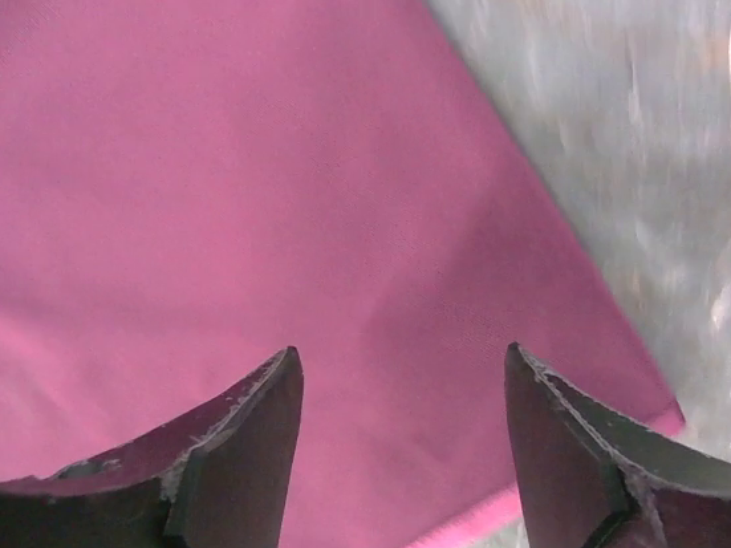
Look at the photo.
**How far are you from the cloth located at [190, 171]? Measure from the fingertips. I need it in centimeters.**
9.7 centimeters

